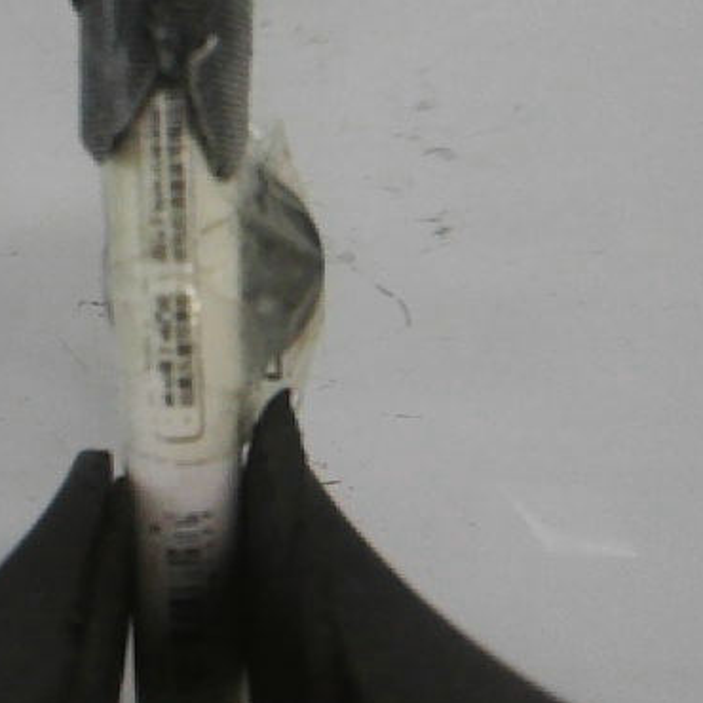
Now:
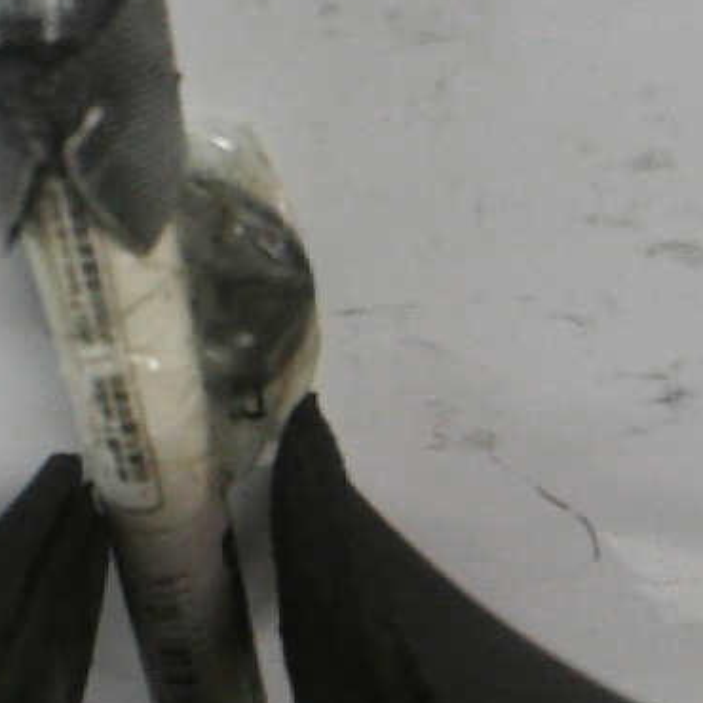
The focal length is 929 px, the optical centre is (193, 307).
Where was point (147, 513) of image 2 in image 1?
moved
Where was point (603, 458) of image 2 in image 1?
[410, 268]
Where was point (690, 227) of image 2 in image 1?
[448, 139]
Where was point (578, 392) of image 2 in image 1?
[397, 230]
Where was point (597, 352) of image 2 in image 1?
[406, 207]
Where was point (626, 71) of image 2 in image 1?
[414, 57]
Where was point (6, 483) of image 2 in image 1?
[77, 292]
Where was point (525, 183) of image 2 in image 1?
[367, 115]
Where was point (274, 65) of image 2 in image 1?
hidden
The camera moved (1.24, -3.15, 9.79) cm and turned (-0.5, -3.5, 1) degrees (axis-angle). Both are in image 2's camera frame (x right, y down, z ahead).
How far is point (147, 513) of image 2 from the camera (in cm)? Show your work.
In image 1: it moved, so can't triangulate
Estimated depth ≈ 10.4 cm
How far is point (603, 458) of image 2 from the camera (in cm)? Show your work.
In image 1: (410, 268)
Lens distortion: small
Without the rotation = (410, 268) rotated by (0.5, 3.5, -1) degrees = (470, 255)
Shift in y = 255 - 458 = -203 px
Pixels from centre = 255 - 307 = -52 px
Depth = (focal length × move down - pixels from centre × move ahead) / shift = (929 × (-3.15) - (-52) × 9.79) / (-203) = (-2926.35 - (-509.08)) / (-203) = -2417.27 / (-203) = 11.9 cm
